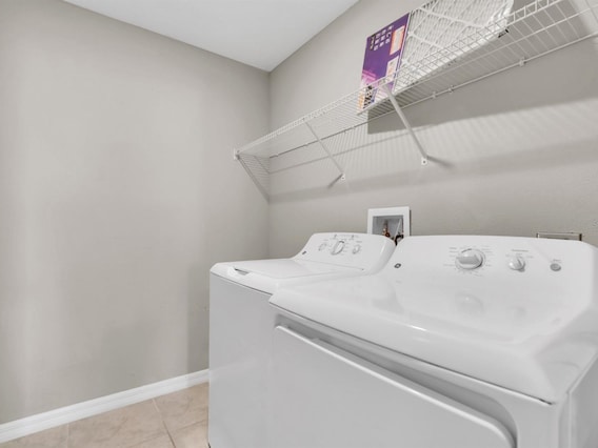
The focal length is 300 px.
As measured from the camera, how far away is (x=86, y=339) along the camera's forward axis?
5.92 ft

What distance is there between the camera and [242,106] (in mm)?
2441

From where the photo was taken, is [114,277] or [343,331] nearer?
[343,331]

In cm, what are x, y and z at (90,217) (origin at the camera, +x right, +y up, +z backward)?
(-127, 4, -182)

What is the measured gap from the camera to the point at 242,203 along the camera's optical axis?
2425mm

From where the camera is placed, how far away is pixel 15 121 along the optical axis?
1619 mm

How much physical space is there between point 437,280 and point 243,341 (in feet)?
2.49

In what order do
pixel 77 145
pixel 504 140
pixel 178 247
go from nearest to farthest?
1. pixel 504 140
2. pixel 77 145
3. pixel 178 247

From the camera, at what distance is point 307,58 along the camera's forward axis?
7.10 ft

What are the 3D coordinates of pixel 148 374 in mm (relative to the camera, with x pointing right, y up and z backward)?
(-1000, -1006, -2000)

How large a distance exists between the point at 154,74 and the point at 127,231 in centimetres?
109

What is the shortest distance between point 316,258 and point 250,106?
1537 millimetres

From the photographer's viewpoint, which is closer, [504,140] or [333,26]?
[504,140]

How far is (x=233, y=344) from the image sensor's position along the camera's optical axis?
1284 millimetres

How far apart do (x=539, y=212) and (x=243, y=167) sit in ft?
6.32

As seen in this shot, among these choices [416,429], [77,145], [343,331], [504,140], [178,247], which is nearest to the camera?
[416,429]

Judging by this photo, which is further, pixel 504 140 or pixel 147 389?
pixel 147 389

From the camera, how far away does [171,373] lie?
6.84ft

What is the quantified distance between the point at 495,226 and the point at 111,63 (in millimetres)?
2317

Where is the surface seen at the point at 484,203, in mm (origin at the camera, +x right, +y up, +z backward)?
(745, 83, -1223)

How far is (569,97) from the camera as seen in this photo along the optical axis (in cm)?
102

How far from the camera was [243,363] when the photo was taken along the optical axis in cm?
121

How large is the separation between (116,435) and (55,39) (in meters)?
2.27
